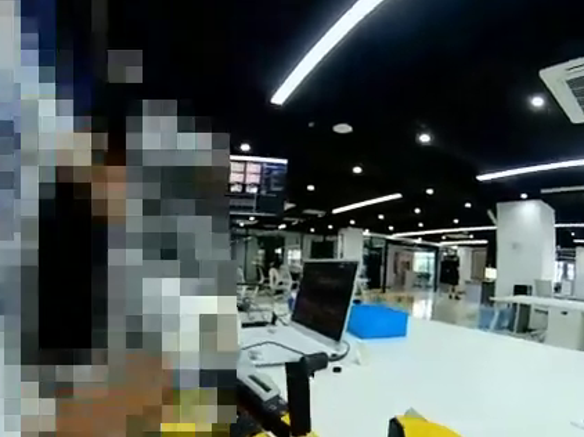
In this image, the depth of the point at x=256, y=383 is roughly 23 cm.
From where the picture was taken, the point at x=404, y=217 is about 535 cm away.
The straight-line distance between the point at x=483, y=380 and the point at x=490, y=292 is 555 cm.
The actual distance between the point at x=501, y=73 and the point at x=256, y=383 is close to 306 cm.
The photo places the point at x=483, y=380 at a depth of 48 cm.
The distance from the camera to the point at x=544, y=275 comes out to 387 cm.
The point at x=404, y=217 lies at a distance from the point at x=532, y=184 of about 262 cm.
